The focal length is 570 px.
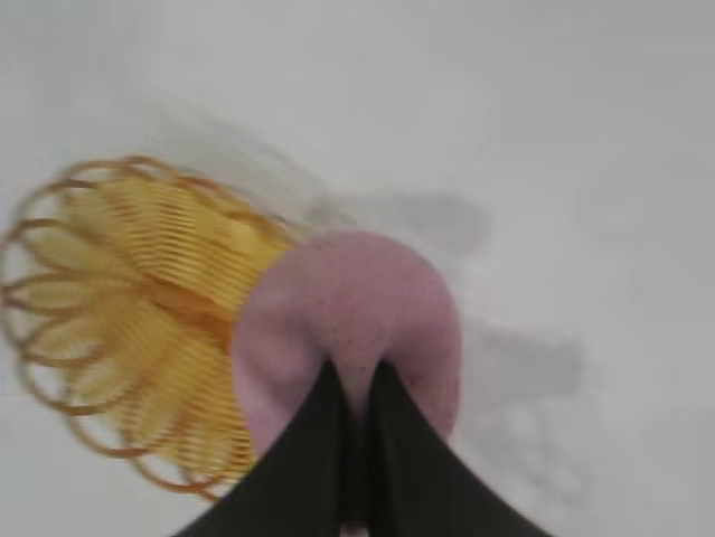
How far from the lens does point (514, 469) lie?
0.266 m

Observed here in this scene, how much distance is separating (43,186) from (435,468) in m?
0.264

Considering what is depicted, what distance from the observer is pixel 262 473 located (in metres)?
0.080

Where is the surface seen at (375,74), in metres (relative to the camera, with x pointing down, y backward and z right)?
(-0.091, -0.268, 0.008)

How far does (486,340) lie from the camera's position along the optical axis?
0.266 m

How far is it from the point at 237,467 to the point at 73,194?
0.147 metres

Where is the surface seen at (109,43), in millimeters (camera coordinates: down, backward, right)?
(-109, -277, -119)

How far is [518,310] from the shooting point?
26.5cm

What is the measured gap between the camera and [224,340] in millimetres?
260

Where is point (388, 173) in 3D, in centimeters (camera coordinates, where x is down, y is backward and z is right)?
(-4.4, -26.8, 1.5)

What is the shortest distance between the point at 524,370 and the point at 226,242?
5.82 inches

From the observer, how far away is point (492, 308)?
0.872ft

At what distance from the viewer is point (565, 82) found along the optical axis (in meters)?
0.262

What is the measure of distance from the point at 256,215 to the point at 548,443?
170 mm

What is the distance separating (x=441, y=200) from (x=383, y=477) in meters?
0.193

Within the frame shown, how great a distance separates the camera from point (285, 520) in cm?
6.9

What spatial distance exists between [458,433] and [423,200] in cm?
10.9

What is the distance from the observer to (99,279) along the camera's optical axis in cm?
26.4
